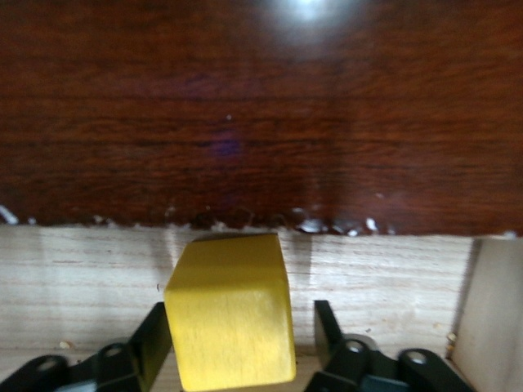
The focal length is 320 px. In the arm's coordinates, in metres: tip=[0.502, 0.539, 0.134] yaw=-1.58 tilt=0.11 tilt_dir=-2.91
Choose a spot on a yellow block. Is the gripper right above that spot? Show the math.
Yellow block: pixel (231, 308)
Where the gripper would land: (242, 312)
Error right in the image ≈ -0.002 m
Error up in the image ≈ 0.029 m
Image right, in the arm's axes = (cos(yaw), sin(yaw)) = (cos(-1.58), sin(-1.58)) = (-0.009, -1.000)
Image up, in the arm's axes = (-sin(yaw), cos(yaw)) = (1.000, -0.009)
Move = error right × image right + error up × image up = -0.002 × (-0.009, -1.000) + 0.029 × (1.000, -0.009) = (0.029, 0.002) m
Goal = tip + move = (0.502, 0.539) + (0.029, 0.002) = (0.531, 0.541) m
Length of the move = √(0.029² + 0.002²) = 0.029 m
Lined up (within 0.02 m)? 0.029 ≥ 0.02, so no
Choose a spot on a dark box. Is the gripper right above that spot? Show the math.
Dark box: pixel (262, 114)
Where the gripper would land: (242, 312)
Error right in the image ≈ 0.008 m
Error up in the image ≈ 0.096 m
Image right, in the arm's axes = (cos(yaw), sin(yaw)) = (cos(-1.58), sin(-1.58)) = (-0.009, -1.000)
Image up, in the arm's axes = (-sin(yaw), cos(yaw)) = (1.000, -0.009)
Move = error right × image right + error up × image up = 0.008 × (-0.009, -1.000) + 0.096 × (1.000, -0.009) = (0.096, -0.009) m
Goal = tip + move = (0.502, 0.539) + (0.096, -0.009) = (0.598, 0.530) m
Length of the move = √(0.096² + (-0.009)²) = 0.096 m
Lined up (within 0.02 m)? 0.096 ≥ 0.02, so no
